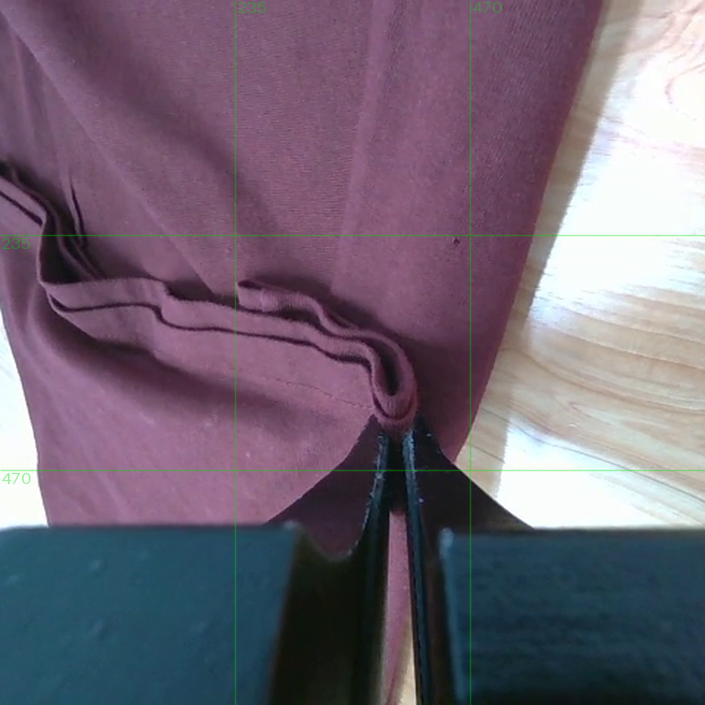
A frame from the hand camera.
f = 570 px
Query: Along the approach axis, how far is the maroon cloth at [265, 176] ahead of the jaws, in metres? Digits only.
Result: 0.067
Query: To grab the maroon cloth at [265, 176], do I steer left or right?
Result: left
